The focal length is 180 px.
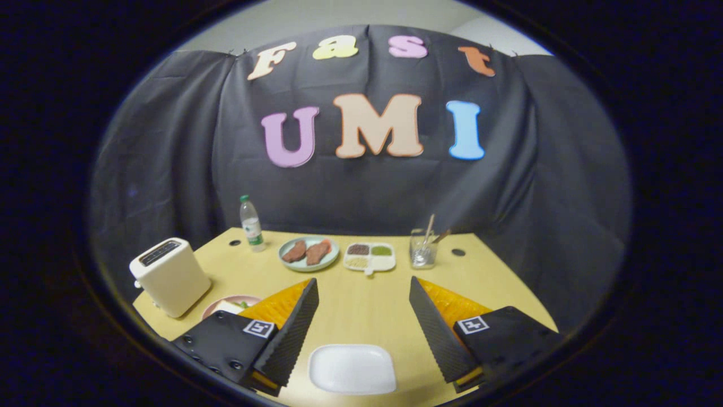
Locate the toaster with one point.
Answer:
(169,275)

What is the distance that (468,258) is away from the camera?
0.527 metres

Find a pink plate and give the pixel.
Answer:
(226, 305)

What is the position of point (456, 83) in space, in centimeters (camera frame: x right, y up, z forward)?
(38.1, 62.2, 52.9)

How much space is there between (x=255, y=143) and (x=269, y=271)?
63.5cm

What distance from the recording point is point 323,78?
56.9cm

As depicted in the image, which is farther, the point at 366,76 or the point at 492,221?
the point at 492,221

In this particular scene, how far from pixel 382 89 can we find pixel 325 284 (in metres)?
0.799

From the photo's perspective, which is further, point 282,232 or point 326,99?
point 282,232

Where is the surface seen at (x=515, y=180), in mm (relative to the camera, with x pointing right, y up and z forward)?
(647, 153, 597)

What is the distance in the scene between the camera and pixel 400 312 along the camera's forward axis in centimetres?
35.0

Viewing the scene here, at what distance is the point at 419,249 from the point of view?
0.512m

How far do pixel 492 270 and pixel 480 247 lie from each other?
14.1 centimetres

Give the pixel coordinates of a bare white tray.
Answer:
(352, 368)

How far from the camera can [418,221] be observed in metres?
0.756

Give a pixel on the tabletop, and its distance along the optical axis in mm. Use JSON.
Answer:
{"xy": [361, 294], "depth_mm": 419}

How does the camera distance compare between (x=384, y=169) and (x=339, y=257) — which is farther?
(x=384, y=169)

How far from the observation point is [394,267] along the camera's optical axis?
52.6 centimetres

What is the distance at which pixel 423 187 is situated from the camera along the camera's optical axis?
702 mm

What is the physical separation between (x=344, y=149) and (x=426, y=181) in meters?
0.348

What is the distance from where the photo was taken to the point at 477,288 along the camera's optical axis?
15.41 inches
